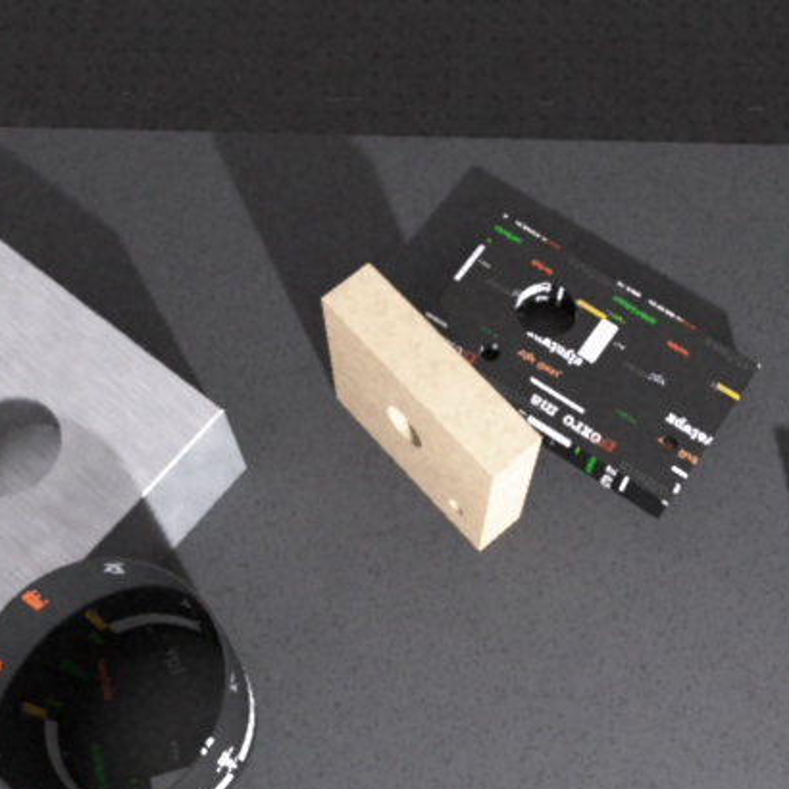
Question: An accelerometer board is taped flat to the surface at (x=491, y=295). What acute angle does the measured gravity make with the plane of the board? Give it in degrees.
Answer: around 90°

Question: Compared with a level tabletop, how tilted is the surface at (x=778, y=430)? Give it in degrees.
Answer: around 0°

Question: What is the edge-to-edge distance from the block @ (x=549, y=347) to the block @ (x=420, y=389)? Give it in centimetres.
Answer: around 1.4cm

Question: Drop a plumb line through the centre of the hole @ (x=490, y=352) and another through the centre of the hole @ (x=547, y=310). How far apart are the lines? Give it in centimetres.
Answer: around 3.4cm

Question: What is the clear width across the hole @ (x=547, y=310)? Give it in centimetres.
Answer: around 2.8cm

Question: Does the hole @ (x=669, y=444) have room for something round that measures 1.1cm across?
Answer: no

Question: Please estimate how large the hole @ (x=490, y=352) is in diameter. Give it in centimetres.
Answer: around 0.9cm

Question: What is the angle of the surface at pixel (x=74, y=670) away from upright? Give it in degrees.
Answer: around 3°

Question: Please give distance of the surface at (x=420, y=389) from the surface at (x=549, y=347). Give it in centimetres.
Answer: around 10.8cm

